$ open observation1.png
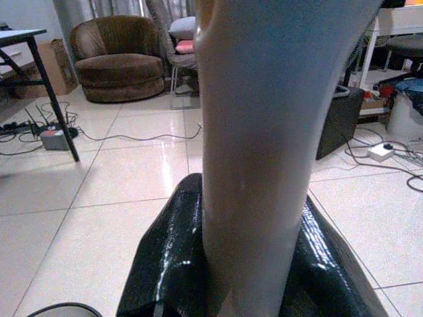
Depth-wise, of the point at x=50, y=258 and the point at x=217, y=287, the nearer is the point at x=217, y=287.
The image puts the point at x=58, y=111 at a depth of 129 centimetres.
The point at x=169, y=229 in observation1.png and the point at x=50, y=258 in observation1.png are 106 centimetres apart.
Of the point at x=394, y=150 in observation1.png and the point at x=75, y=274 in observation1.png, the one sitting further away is the point at x=394, y=150 in observation1.png.
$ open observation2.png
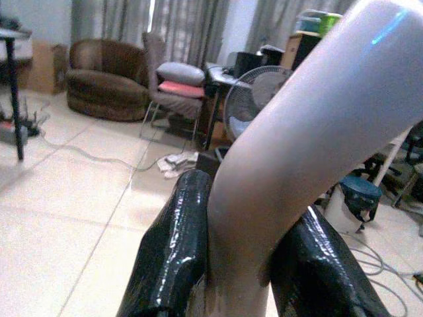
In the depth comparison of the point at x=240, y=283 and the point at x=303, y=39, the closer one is the point at x=240, y=283.
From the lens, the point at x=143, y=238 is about 6 centimetres away.
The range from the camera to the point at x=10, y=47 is 119 centimetres.
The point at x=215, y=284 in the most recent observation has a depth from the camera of 7 centimetres.
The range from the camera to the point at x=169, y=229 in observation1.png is 6 centimetres.
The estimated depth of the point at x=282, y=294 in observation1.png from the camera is 6 centimetres.
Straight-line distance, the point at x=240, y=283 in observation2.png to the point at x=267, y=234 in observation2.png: 2 centimetres.
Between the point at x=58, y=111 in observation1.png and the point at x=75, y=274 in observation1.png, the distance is 78 centimetres.
